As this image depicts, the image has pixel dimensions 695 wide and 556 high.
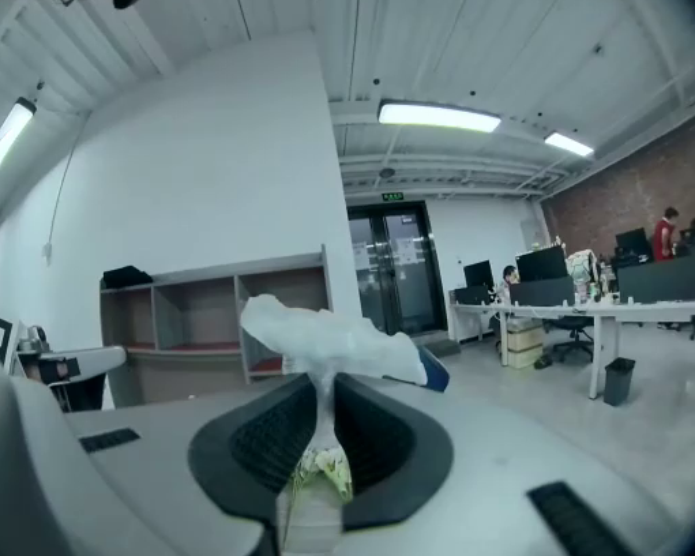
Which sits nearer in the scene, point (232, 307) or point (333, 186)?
point (232, 307)

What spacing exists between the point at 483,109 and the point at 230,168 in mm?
2661

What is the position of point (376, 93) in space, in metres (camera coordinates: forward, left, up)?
(1.485, -0.310, 1.678)

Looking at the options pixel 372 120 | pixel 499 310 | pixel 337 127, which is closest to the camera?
pixel 372 120

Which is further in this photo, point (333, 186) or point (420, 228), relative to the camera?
point (420, 228)

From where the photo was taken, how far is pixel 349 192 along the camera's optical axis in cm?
308.1

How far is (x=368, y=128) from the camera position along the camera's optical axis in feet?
6.256

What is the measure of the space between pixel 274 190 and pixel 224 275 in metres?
0.366

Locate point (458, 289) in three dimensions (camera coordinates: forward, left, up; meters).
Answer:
(3.143, -1.788, -0.195)

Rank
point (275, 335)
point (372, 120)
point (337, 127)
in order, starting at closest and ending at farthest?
point (275, 335)
point (372, 120)
point (337, 127)

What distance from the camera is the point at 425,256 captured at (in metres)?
3.576

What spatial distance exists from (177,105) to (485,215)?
15.319ft

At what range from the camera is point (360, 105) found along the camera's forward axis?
1550 mm

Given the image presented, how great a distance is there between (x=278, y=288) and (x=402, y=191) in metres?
3.125

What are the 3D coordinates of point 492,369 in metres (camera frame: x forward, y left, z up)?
(2.228, -1.835, -1.155)

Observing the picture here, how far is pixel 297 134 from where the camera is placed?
71.1cm

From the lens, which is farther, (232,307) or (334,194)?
(334,194)

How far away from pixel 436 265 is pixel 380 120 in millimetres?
2674

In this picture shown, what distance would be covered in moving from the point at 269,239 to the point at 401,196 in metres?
2.630

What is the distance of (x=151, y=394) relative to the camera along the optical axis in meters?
0.558

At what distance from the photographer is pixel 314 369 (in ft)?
0.336

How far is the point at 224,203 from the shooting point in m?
0.657

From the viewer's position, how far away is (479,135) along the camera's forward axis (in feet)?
6.815
